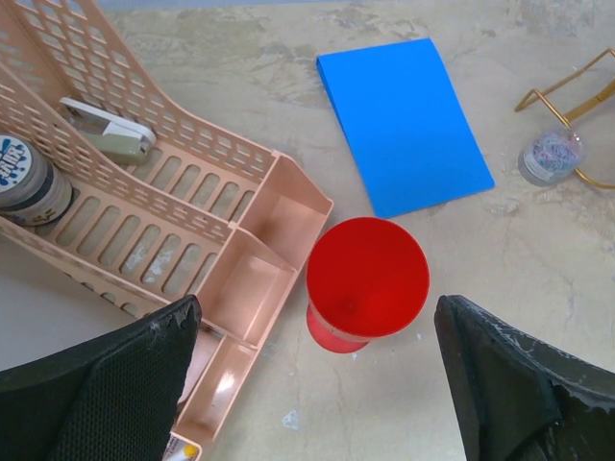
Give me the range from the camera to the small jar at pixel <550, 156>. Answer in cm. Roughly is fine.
~46 cm

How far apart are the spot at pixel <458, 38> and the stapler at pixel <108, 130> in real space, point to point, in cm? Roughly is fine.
~47 cm

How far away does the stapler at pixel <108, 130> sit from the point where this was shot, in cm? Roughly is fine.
~45 cm

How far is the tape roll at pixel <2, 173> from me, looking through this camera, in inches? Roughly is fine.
~15 in

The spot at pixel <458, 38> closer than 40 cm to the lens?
nope

